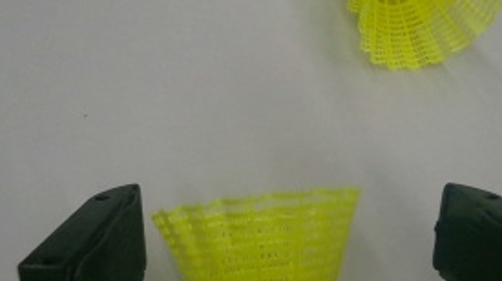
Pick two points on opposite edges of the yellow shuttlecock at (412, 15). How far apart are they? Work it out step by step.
Real size ≈ 6.0 cm
Edges: (360, 15), (495, 15)
Size in pixels = 495 − 360 = 135 px
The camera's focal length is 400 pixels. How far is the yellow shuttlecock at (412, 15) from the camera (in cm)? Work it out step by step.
Distance from the camera = focal length × real size ÷ size in pixels = 400 × 6.0 ÷ 135 = 17.8 cm
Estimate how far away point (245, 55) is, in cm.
18.6
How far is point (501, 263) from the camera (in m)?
0.075
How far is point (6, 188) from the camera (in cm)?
15.0
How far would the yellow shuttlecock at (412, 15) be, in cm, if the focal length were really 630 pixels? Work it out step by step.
Distance from the camera = focal length × real size ÷ size in pixels = 630 × 6.0 ÷ 135 = 28.0 cm
